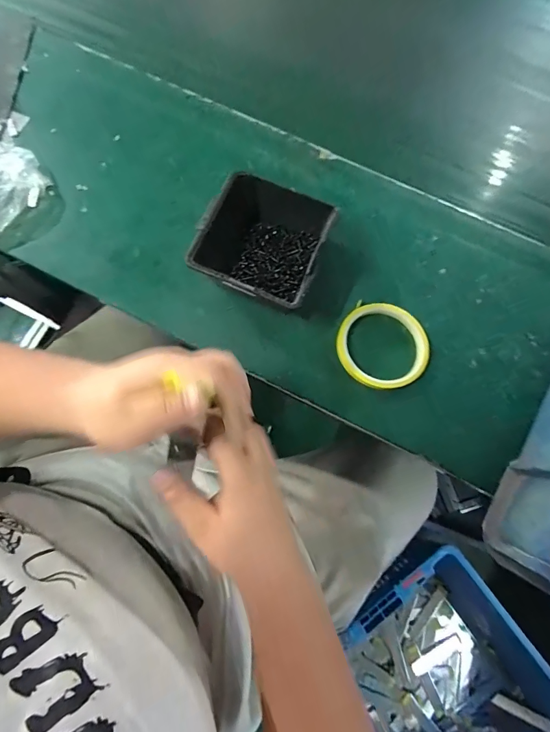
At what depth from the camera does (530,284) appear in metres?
0.418

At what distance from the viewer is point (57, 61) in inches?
19.02

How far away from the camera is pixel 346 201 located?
439mm

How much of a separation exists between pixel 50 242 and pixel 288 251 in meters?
0.272

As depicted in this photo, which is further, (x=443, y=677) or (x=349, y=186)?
(x=443, y=677)

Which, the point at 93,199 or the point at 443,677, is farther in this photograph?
the point at 443,677

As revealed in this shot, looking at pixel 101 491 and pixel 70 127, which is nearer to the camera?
pixel 101 491

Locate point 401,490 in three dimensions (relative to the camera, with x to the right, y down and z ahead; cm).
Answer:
(19.0, 18.6, 55.6)

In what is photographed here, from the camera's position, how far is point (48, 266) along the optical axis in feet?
1.339

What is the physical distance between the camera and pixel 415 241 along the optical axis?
0.426 metres

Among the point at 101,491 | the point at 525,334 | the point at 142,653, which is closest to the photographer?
the point at 142,653

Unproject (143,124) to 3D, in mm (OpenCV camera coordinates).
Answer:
(-162, -299, 458)

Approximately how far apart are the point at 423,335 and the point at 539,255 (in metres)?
0.181

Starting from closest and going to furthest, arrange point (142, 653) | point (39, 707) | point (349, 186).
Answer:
point (39, 707)
point (142, 653)
point (349, 186)

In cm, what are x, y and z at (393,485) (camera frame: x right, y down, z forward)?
(17.5, 17.7, 54.8)

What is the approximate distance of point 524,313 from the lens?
410 millimetres

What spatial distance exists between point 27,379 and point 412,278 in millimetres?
384

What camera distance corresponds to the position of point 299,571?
12.39 inches

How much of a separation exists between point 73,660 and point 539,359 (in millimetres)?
465

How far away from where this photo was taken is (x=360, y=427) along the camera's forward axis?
38.4 centimetres

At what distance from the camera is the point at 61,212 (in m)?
0.437

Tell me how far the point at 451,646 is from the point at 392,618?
195 millimetres
